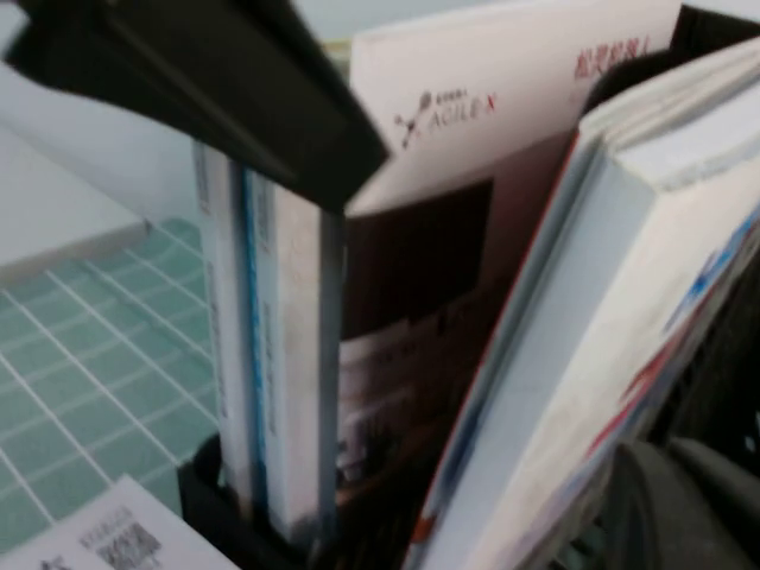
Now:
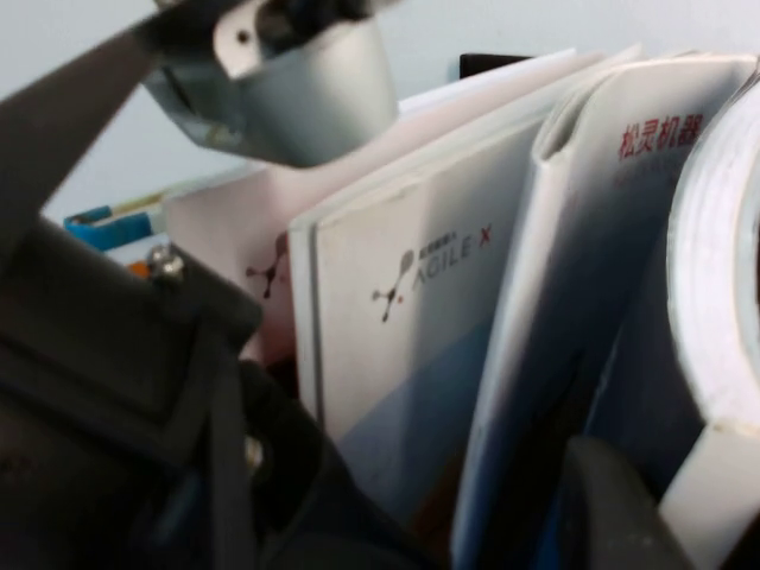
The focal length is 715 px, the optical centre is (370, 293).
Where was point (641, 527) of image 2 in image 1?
on the gripper
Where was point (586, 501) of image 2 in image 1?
on the gripper
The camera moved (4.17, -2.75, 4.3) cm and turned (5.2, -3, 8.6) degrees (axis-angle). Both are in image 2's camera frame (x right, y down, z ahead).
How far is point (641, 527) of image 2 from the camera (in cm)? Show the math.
Match in image 1: it moves with the camera, so can't triangulate
Estimated depth ~ 8.6 cm
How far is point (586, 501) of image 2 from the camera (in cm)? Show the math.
Match in image 1: it moves with the camera, so can't triangulate
Estimated depth ~ 9.5 cm
